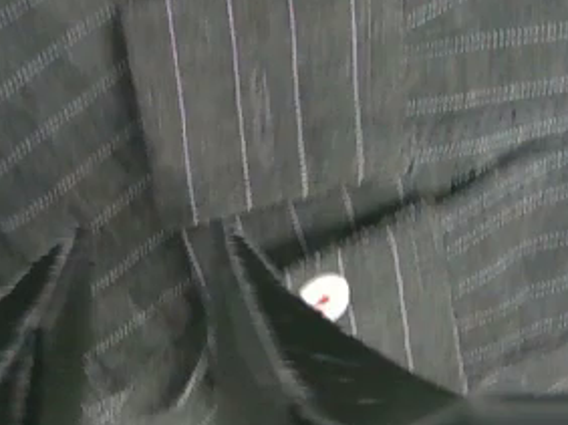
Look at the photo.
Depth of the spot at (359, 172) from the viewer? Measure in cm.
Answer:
Estimated at 16 centimeters.
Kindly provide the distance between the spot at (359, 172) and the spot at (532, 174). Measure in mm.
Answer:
Best guess: 42 millimeters.
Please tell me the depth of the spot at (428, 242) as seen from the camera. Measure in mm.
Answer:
About 174 millimeters from the camera.
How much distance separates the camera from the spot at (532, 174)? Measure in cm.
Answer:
I'd estimate 18 centimeters.
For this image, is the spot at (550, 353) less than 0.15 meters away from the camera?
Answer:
nope
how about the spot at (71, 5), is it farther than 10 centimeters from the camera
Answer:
yep
